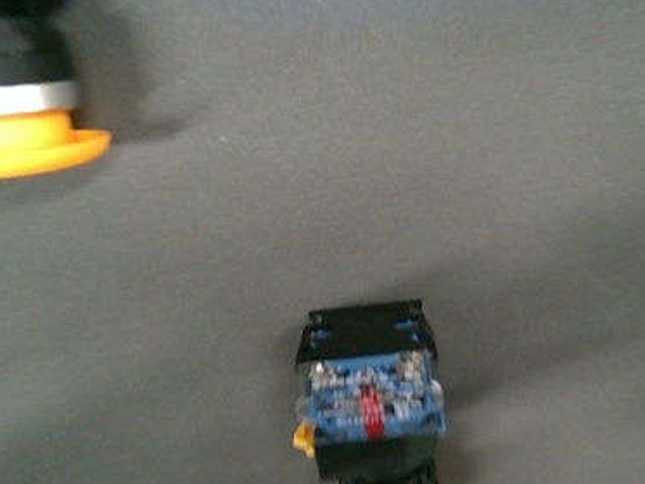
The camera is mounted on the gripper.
<question>pixel (597, 161) further than 7 cm from cam
Return JSON.</question>
<answer>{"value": true}</answer>
<question>Q: distance between the yellow-capped button at (377, 452) and pixel (597, 161)? I need it in centimetres. Return JSON.</question>
<answer>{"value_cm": 9.3}</answer>
<question>Checking: how far is the yellow-capped button at (377, 452) from my camera right now? I need it in centimetres. Return JSON.</question>
<answer>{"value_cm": 16.9}</answer>
<question>camera to pixel (154, 422) longer than camera to pixel (203, 168)? Return JSON.</question>
<answer>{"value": true}</answer>
